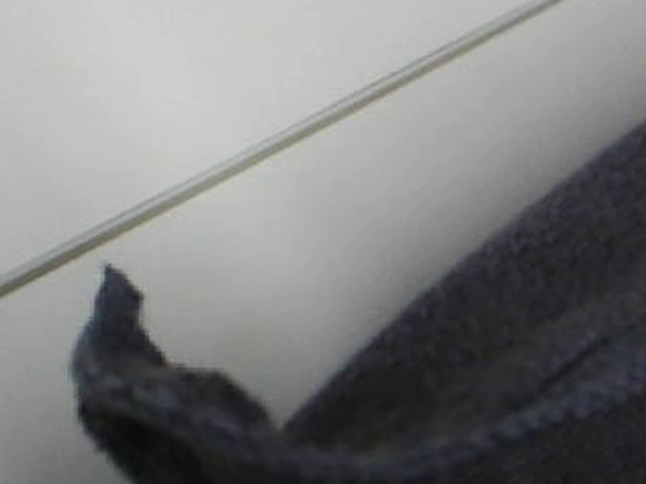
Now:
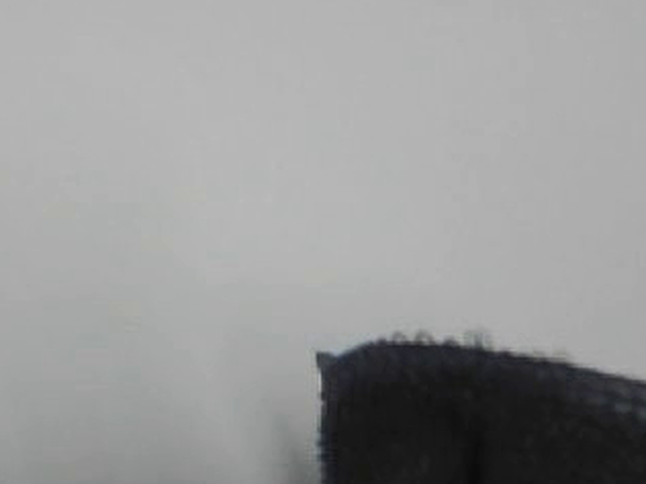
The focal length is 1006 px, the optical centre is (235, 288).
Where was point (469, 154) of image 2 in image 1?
out of view
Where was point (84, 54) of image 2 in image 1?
out of view
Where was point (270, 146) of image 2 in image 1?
out of view
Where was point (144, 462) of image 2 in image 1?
out of view
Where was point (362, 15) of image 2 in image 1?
out of view
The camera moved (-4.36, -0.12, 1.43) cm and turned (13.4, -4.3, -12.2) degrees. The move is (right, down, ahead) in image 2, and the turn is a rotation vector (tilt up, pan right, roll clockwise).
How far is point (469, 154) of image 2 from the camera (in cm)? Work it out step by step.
Same point in image 1: out of view, so can't triangulate
Depth by eye ≈ 24.6 cm
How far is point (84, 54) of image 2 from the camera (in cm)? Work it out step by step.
Same point in image 1: out of view, so can't triangulate
Depth by eye ≈ 25.2 cm
